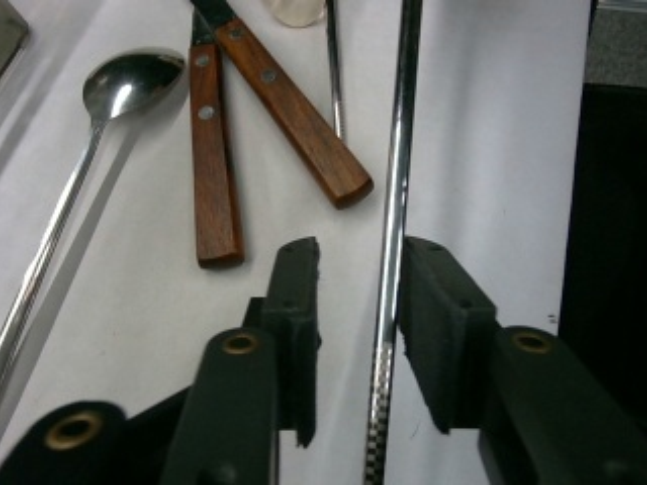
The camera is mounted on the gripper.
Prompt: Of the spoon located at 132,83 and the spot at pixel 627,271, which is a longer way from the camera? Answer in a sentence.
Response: That would be the spot at pixel 627,271.

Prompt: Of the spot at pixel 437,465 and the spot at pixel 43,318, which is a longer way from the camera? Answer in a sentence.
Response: That would be the spot at pixel 43,318.

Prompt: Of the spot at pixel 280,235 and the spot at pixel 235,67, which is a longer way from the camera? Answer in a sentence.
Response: That would be the spot at pixel 235,67.

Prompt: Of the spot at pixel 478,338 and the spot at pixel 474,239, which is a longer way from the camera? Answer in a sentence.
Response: That would be the spot at pixel 474,239.

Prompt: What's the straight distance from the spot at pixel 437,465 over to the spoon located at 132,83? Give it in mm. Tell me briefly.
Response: Somewhere around 179 millimetres.

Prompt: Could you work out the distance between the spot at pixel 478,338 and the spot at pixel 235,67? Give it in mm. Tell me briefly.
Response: Somewhere around 160 millimetres.

